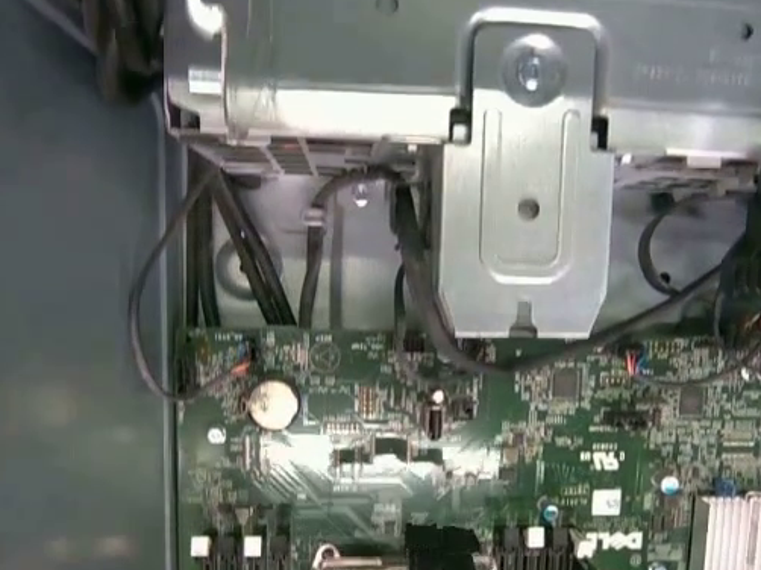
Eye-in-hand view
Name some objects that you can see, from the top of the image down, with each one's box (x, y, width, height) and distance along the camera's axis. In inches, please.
- silver metal bracket: [435, 8, 179, 330], 6.6 in
- black cable: [299, 167, 103, 162], 10.2 in
- black cable: [127, 173, 120, 230], 7.9 in
- black cable: [212, 174, 84, 152], 10.0 in
- black cable: [394, 185, 326, 191], 6.9 in
- black cable: [196, 191, 25, 136], 10.0 in
- black cable: [637, 193, 101, 103], 9.7 in
- black cable: [183, 196, 22, 133], 10.0 in
- black cable: [393, 265, 13, 87], 10.3 in

